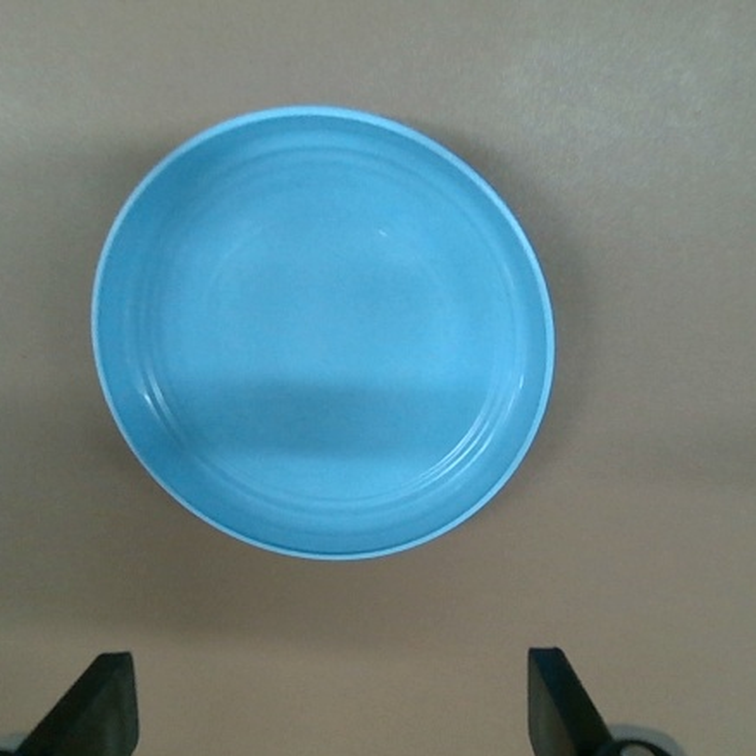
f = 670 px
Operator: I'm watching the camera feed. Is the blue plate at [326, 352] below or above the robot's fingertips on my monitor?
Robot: above
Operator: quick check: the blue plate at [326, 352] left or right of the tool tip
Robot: left
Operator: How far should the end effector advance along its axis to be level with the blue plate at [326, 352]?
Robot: approx. 5.8 inches
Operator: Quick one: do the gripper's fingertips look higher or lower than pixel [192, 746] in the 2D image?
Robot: higher
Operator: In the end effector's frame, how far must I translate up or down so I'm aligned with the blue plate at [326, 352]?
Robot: 2.8 inches up
